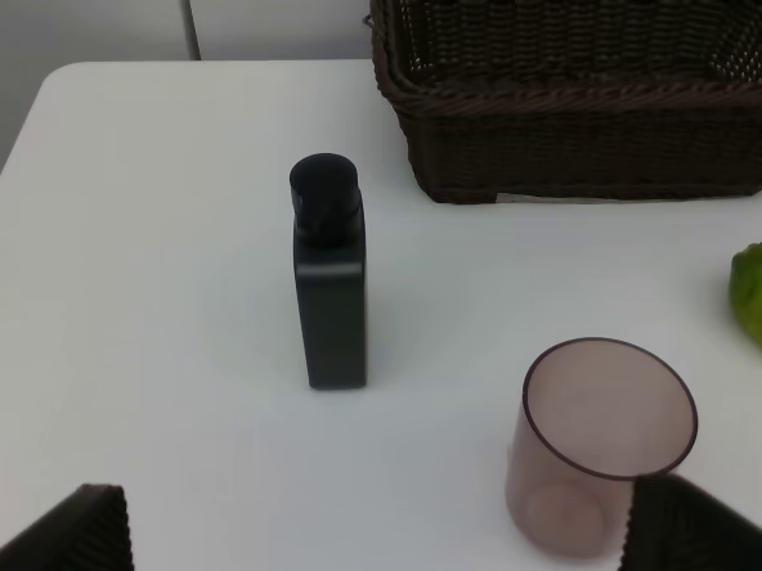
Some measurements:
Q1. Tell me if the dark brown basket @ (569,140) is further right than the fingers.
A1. Yes.

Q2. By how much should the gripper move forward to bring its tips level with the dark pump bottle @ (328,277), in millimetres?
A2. 229

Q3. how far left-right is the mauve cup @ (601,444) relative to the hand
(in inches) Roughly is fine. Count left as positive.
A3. -4

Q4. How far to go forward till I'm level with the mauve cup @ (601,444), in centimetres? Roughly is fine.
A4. 21

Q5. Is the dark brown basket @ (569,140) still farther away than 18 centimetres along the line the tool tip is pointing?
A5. Yes.

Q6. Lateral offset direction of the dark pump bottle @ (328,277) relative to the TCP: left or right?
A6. left

